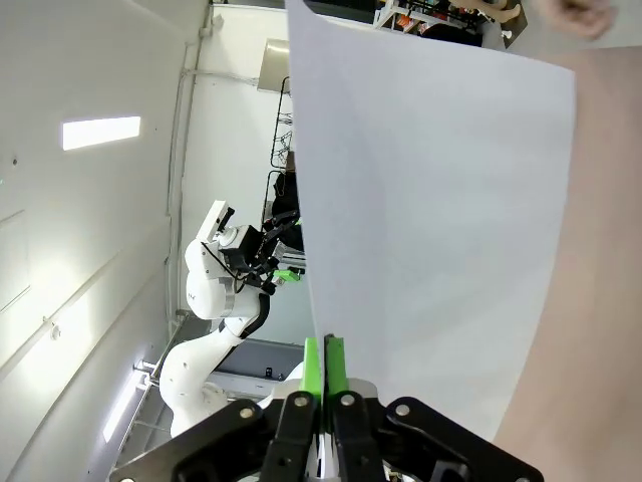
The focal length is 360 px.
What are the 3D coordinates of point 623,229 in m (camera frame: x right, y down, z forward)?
(0.293, -0.022, 0.266)

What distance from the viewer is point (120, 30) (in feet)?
6.581

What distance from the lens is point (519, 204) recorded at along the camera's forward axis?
0.159 meters

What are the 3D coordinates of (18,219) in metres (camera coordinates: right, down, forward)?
(-1.666, -0.178, 1.460)

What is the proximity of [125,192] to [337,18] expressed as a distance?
2870 mm

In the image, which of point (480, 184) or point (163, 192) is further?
point (163, 192)

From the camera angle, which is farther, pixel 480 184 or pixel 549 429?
pixel 549 429

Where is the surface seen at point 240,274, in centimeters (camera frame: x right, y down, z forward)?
(-15.2, 4.1, 64.6)

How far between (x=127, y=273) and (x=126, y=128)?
1333 mm

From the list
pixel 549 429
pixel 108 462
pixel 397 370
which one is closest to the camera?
pixel 397 370

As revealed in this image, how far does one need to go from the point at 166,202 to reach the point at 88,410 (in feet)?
7.856

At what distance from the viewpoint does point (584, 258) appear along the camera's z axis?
0.322m

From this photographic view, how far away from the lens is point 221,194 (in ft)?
13.799

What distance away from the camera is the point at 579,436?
0.270 meters

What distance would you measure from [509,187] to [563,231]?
0.284 meters

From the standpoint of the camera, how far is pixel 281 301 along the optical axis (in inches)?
187.12

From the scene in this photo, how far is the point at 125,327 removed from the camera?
312.4cm

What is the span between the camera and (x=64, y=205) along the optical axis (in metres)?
1.926

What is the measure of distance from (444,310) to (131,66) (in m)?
3.112

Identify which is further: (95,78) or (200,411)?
(95,78)

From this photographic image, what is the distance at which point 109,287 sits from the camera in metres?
2.688

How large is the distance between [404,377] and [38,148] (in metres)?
2.244

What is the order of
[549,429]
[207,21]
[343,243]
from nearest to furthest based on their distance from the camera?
[343,243] → [549,429] → [207,21]
